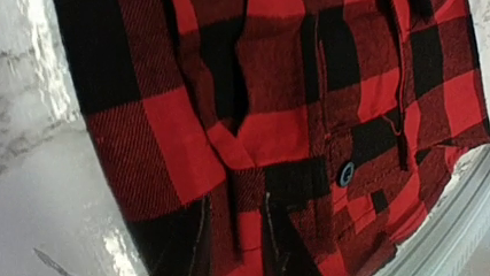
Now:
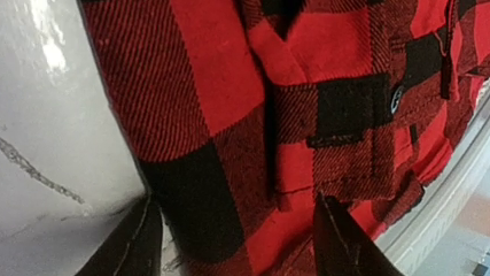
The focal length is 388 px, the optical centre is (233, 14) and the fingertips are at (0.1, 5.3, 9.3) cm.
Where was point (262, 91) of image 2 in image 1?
[222, 173]
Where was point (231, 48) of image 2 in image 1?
[193, 141]
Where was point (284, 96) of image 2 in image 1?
[237, 176]
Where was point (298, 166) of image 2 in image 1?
[254, 229]
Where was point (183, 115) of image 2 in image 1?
[159, 188]
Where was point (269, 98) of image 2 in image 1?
[229, 178]
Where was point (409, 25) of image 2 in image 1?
[355, 113]
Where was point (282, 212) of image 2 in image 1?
[246, 264]
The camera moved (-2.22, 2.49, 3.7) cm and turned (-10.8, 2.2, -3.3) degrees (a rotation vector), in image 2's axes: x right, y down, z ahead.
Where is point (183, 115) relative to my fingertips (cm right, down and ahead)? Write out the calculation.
Match in image 1: (159, 188)
Lens distortion: too large to triangulate
Depth by eye ~ 8.9 cm
Right of the camera = (x - centre x) * depth / focal length = (183 - 233) * 8.9 / 388 = -1.1 cm
Down from the camera = (y - centre y) * depth / focal length = (115 - 14) * 8.9 / 388 = 2.3 cm
Offset = (right, down, depth) - fingertips = (-1.1, 2.3, 8.9) - (0.1, 5.3, 9.3) = (-1.2, -3.0, -0.4) cm
Would the fingertips close on that exact spot? no
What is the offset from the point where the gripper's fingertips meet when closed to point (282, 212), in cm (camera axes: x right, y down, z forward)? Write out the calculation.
Match in image 1: (246, 264)
Lens distortion: too large to triangulate
Depth by eye ~ 10.7 cm
Right of the camera ~ 1.5 cm
Down from the camera ~ 6.0 cm
Offset = (right, down, depth) - fingertips = (1.5, 6.0, 10.7) - (0.1, 5.3, 9.3) = (1.4, 0.7, 1.4) cm
Would the fingertips close on that exact spot? maybe
